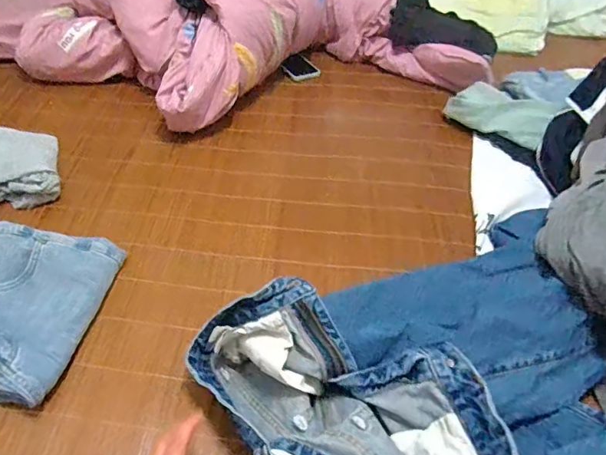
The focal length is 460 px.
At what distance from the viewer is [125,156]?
88.2 cm

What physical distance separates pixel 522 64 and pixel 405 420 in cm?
111.7

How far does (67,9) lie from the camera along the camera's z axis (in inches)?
43.65

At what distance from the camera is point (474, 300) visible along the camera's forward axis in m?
0.637

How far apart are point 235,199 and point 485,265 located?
419 millimetres

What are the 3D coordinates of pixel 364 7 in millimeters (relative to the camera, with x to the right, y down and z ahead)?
(152, -556, 1168)

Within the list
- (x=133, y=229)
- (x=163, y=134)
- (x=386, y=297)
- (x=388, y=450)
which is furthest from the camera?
(x=163, y=134)

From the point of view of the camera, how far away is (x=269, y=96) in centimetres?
108.4

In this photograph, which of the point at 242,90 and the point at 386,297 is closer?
the point at 386,297

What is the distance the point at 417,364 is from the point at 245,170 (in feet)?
1.660

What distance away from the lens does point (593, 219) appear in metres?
0.625

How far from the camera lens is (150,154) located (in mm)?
891

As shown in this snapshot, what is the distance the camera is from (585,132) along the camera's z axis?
88.7 cm

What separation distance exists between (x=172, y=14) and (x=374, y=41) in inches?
20.43

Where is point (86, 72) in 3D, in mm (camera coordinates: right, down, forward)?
(-512, -366, 1024)

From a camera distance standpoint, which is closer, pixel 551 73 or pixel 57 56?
pixel 57 56

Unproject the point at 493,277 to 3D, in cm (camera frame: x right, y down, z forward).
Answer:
(24.9, 6.5, 65.5)

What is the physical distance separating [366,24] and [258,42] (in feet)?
1.185

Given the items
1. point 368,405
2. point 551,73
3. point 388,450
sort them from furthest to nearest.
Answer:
point 551,73 > point 368,405 > point 388,450

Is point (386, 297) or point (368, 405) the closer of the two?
point (368, 405)

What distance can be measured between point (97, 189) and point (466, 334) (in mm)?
645

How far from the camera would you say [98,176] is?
2.757 feet

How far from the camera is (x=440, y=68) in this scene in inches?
44.91
